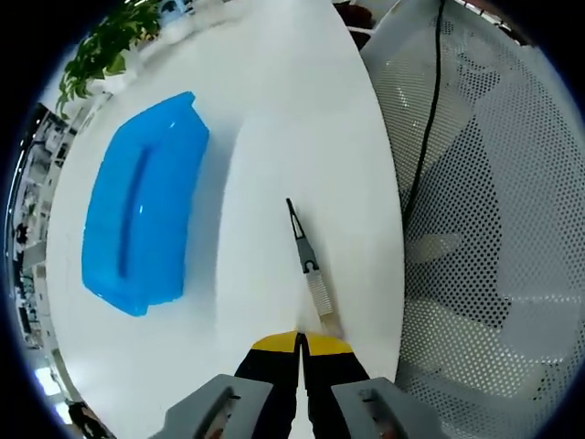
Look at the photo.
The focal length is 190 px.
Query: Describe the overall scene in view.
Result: A gripper with yellow and black fingertips reaches over a white table, close to a slim tool with a dark pointed tip and a pale handle. A bright blue container sits to the left, with a leafy green plant beyond it. A grey perforated mesh surface with a black cable across it fills the right side.
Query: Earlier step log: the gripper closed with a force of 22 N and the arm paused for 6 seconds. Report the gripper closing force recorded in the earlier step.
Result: The gripper closed with a force of 22 N.
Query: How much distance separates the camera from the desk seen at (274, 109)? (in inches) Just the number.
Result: 6.0
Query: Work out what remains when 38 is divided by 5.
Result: The remainder is 3.
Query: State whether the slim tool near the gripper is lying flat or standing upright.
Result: Lying flat
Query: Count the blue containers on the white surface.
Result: One
